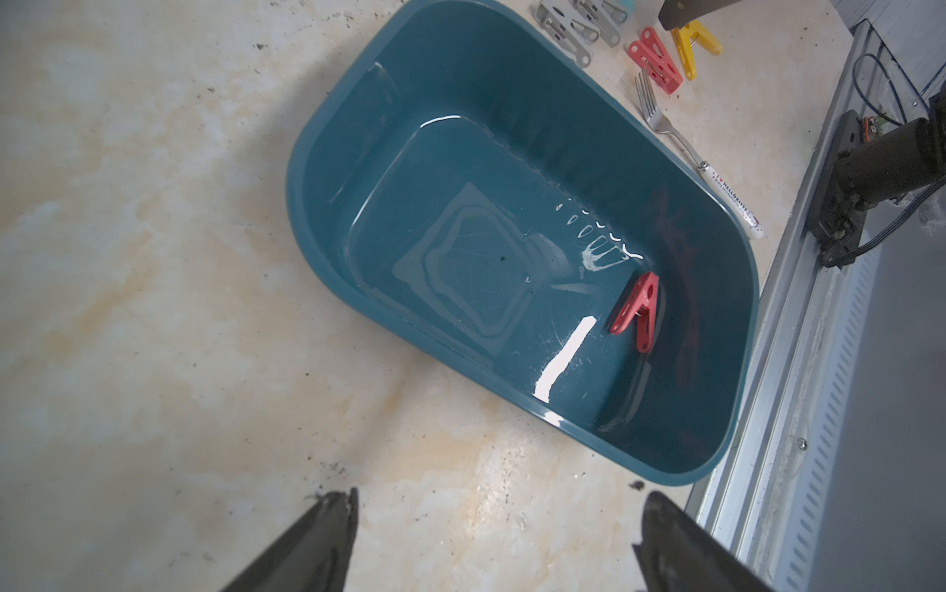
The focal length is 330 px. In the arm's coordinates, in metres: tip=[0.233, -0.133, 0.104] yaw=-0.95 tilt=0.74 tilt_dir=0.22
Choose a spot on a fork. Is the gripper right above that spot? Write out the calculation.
Fork: pixel (655, 118)
Spot straight below the gripper: (425, 443)
Offset right in the image ≈ 0.189 m
Offset up in the image ≈ 0.239 m
Image right, in the arm's axes = (cos(yaw), sin(yaw)) = (cos(-0.95), sin(-0.95)) = (0.582, -0.813)
Image up, in the arm's axes = (-sin(yaw), cos(yaw)) = (0.813, 0.582)
Move = offset right * image right + offset up * image up = 0.189 * (0.582, -0.813) + 0.239 * (0.813, 0.582) = (0.304, -0.015) m
Goal = tip + move = (0.233, -0.133) + (0.304, -0.015) = (0.537, -0.148) m
Length of the move = sqrt(0.304^2 + (-0.015)^2) = 0.304 m
Lined up (within 0.02 m)? 0.304 >= 0.02, so no
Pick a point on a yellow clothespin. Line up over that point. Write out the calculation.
Yellow clothespin: pixel (681, 33)
Spot straight below the gripper: (425, 443)
Offset right in the image ≈ 0.224 m
Offset up in the image ≈ 0.327 m
Image right, in the arm's axes = (cos(yaw), sin(yaw)) = (cos(-0.95), sin(-0.95)) = (0.582, -0.813)
Image up, in the arm's axes = (-sin(yaw), cos(yaw)) = (0.813, 0.582)
Move = offset right * image right + offset up * image up = 0.224 * (0.582, -0.813) + 0.327 * (0.813, 0.582) = (0.396, 0.008) m
Goal = tip + move = (0.233, -0.133) + (0.396, 0.008) = (0.629, -0.125) m
Length of the move = sqrt(0.396^2 + 0.008^2) = 0.396 m
Lined up before moving (within 0.02 m)? 0.396 >= 0.02, so no
